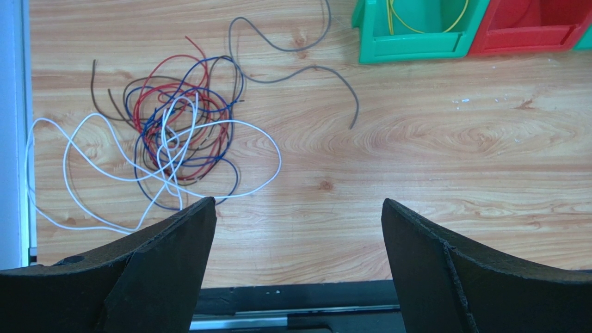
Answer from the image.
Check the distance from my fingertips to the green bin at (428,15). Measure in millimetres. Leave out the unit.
332
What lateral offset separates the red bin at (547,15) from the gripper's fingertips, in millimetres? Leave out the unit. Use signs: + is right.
291
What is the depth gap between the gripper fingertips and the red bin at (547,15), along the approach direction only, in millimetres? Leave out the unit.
286
